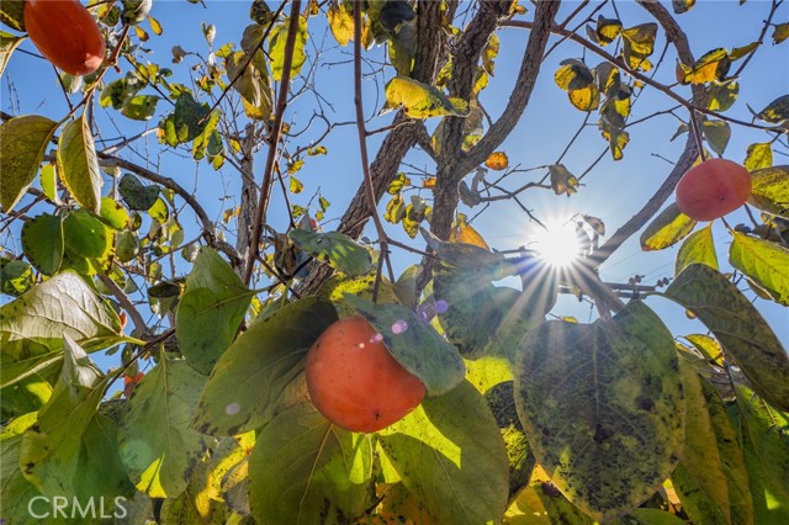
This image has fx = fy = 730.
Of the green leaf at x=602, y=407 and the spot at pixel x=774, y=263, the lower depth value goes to the green leaf at x=602, y=407.
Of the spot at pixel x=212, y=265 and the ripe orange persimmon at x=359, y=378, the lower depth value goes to the ripe orange persimmon at x=359, y=378.
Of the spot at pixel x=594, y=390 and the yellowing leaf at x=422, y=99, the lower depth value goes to the spot at pixel x=594, y=390.
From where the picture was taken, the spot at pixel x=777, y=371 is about 44.3 centimetres away.
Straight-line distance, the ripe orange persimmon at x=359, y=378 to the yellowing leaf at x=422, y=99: 28.5 centimetres.
